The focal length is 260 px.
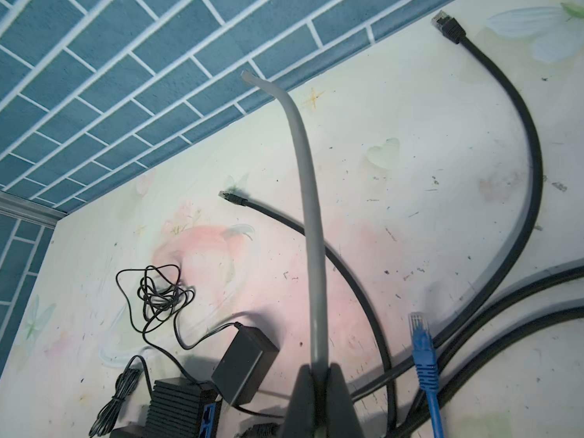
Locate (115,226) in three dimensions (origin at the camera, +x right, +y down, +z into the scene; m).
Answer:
(-0.309, 0.013, 0.501)

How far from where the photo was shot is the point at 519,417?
140mm

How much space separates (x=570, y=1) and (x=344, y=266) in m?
0.294

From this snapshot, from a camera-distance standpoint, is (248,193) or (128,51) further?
(128,51)

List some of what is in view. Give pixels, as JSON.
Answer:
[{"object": "grey cable", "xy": [309, 224]}]

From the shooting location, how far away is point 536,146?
18.2cm

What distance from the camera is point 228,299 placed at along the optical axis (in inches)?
11.66

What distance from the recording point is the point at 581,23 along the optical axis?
0.201 metres

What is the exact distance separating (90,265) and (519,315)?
603mm

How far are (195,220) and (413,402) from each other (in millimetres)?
324

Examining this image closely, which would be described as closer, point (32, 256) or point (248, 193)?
point (248, 193)

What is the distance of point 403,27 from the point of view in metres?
0.326

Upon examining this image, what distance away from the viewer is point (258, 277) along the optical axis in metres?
0.285

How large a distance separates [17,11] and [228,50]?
22.3 centimetres

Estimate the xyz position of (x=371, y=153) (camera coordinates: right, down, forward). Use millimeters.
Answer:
(83, -63, 265)

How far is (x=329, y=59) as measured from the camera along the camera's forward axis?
37.1 centimetres

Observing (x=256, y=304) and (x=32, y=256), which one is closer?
(x=256, y=304)

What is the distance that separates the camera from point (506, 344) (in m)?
0.152
